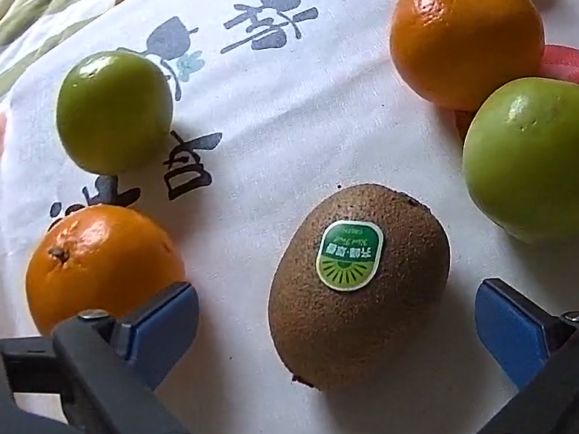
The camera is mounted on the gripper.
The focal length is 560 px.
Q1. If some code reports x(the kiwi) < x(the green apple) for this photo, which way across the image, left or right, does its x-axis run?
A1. right

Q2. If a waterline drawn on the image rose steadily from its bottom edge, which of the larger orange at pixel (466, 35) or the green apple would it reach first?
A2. the green apple

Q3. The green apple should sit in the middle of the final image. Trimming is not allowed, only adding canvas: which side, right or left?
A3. right

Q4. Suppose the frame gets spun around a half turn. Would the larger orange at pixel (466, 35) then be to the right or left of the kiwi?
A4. left

